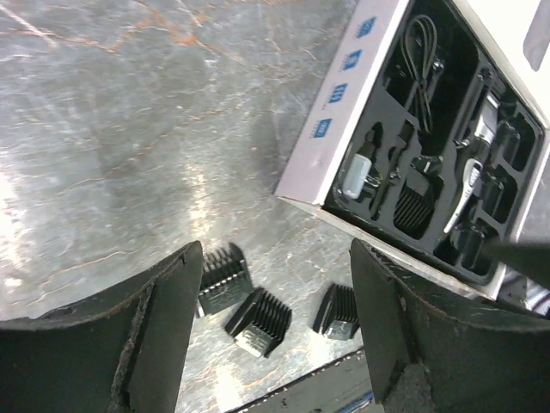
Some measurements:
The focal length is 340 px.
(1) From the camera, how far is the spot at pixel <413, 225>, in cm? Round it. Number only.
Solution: 30
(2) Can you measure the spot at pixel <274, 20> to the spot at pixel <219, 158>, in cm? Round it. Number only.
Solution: 11
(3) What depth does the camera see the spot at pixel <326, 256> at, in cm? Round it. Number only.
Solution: 31
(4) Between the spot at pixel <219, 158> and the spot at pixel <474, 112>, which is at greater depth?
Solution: spot at pixel <474, 112>
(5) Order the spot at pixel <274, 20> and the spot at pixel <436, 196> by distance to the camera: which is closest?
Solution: spot at pixel <274, 20>
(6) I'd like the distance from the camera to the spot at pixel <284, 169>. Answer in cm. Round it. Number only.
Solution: 28
